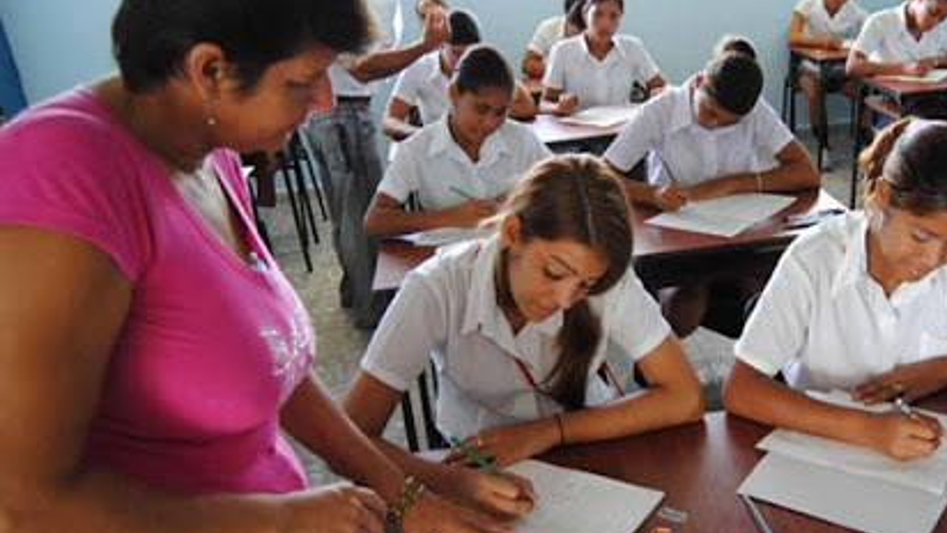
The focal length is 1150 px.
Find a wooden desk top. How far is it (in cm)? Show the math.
Pixel: (644, 237)
Opposite edges: (378, 269), (842, 205)
Span in the image = √((842 − 378)² + (269 − 205)²) = 468 px
Real span ≈ 99.8 cm
Distance = focal length × real span ÷ span in the image = 1150 × 99.8 ÷ 468 = 245.2 cm
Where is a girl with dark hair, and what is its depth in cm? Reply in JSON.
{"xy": [899, 304], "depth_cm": 176.9}
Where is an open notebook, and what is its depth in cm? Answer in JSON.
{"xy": [867, 479], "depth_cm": 148.4}
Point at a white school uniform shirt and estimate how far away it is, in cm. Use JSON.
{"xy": [867, 320], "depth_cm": 177.9}
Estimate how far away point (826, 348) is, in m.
1.805
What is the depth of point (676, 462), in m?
1.535
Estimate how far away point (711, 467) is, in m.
1.522
